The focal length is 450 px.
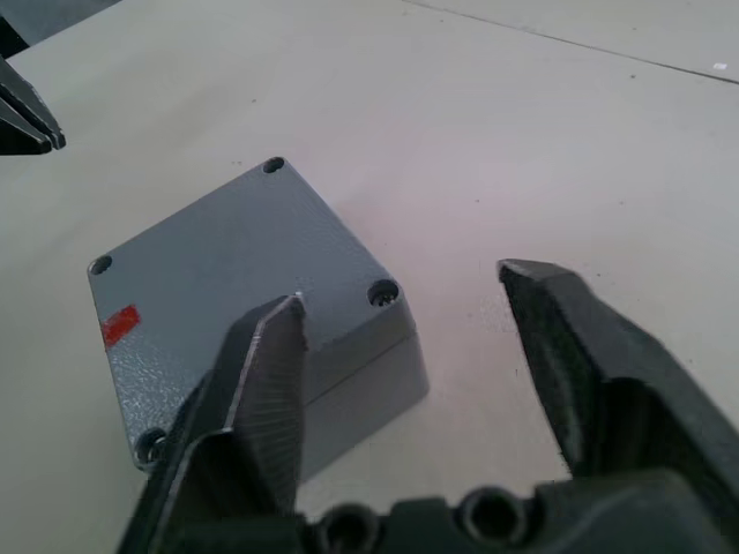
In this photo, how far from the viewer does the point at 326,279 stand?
0.111m

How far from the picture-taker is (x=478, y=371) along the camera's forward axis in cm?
14.3

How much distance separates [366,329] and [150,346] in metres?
0.053

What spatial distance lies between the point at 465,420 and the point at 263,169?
3.97 inches

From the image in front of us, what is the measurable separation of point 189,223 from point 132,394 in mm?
55

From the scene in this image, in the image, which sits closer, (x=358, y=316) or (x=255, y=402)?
(x=255, y=402)

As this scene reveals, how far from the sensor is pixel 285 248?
0.120 meters

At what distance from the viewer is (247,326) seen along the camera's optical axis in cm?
9.8

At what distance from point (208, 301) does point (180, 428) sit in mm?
51

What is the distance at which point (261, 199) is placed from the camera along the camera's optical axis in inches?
5.32

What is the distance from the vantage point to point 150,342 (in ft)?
0.359

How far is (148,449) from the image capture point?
9.3 centimetres

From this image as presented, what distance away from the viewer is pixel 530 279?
89 mm

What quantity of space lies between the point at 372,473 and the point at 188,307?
0.070m

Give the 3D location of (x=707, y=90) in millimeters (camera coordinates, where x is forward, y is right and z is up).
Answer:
(210, 155, 86)

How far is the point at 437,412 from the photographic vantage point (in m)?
0.139

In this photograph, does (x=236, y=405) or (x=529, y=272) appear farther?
(x=529, y=272)

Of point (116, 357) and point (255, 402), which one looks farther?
point (116, 357)

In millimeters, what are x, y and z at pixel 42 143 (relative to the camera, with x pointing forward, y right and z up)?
(139, -104, 41)

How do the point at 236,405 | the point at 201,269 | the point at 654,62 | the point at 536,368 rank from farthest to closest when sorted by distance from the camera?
the point at 654,62 > the point at 201,269 > the point at 536,368 > the point at 236,405

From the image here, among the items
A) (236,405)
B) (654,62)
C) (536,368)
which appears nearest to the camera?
(236,405)

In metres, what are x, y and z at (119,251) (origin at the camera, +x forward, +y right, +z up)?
(0.139, -0.079, 0.008)

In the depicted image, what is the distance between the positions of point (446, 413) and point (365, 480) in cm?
3.1
